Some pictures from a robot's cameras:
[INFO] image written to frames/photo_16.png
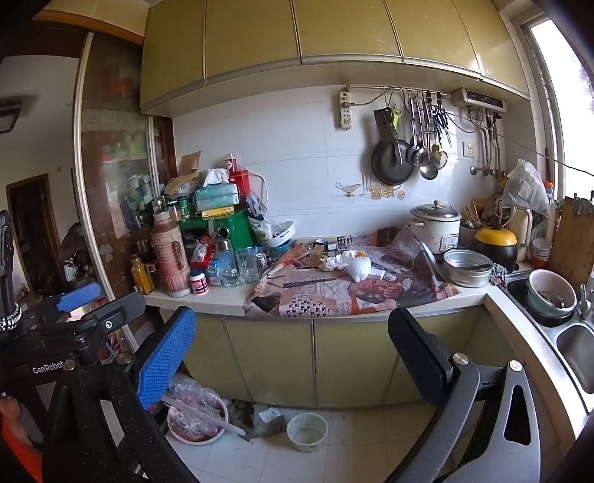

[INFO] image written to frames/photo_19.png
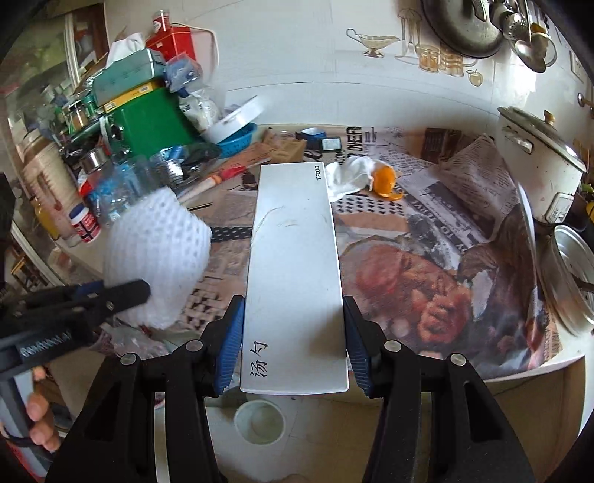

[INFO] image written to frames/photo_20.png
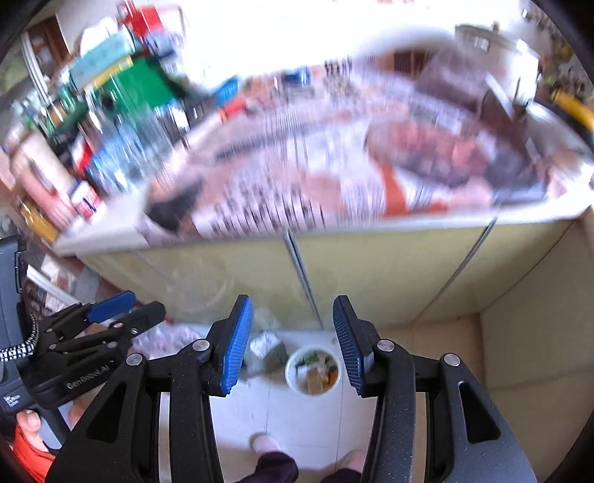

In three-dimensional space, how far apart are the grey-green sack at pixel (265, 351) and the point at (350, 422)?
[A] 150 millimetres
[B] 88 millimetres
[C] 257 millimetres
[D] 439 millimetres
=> D
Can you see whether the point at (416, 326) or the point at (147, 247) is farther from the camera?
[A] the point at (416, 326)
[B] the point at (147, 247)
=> A
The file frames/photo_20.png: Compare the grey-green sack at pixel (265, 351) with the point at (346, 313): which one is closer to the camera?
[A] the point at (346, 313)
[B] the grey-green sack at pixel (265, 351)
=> A
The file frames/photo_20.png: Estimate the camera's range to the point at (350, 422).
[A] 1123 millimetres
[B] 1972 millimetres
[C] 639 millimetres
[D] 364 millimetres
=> C
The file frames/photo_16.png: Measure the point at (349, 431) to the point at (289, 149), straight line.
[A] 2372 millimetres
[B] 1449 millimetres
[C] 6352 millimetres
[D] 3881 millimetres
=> B
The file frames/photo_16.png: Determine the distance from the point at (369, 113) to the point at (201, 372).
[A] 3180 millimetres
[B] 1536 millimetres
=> B
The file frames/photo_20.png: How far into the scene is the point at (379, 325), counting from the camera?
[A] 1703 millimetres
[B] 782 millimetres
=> B
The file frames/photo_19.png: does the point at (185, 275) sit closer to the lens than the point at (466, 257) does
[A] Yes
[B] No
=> A
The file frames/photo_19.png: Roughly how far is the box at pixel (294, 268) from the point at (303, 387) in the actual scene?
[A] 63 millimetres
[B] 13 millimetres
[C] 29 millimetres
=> A
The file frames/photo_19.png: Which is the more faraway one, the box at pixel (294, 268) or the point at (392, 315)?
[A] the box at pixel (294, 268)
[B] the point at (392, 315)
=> B
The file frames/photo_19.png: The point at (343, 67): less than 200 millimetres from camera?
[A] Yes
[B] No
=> B
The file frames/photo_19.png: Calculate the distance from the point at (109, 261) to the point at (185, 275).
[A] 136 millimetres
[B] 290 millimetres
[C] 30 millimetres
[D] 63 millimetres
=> D
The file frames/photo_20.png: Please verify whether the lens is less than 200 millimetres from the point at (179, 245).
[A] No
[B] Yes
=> A
